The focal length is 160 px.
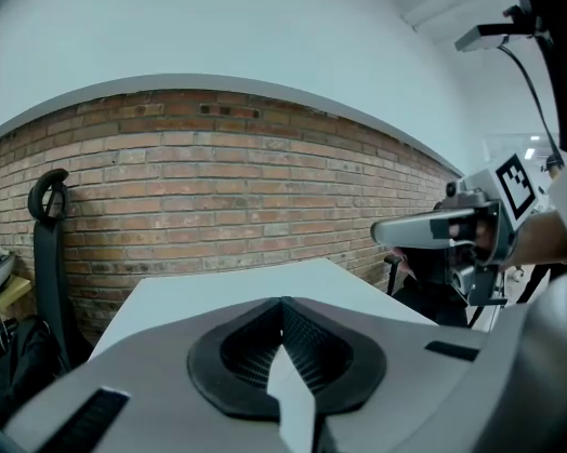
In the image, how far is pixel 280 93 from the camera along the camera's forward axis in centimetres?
47.9

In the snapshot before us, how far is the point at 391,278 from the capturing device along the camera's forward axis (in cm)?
91.6

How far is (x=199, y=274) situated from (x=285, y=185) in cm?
48.2

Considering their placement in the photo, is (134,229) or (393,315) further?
(134,229)

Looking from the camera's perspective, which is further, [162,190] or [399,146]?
[399,146]

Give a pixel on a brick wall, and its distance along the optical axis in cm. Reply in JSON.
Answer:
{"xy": [207, 199], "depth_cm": 54.0}

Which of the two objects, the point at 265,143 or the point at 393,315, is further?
the point at 265,143

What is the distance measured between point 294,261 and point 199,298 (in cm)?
41.7

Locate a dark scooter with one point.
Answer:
(45, 264)

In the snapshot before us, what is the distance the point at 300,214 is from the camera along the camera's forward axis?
2.256ft

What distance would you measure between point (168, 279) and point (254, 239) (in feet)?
1.187

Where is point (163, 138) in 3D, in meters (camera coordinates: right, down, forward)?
(-0.408, -0.299, 0.440)

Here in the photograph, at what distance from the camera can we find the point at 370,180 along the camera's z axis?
817 millimetres

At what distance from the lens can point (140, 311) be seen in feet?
1.073

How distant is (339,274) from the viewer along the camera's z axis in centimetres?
60.8

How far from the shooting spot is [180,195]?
0.501m

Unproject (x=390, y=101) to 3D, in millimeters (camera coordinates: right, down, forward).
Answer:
(549, -639, 621)

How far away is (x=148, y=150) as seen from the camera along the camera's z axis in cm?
42.8

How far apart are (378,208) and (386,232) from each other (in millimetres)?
865
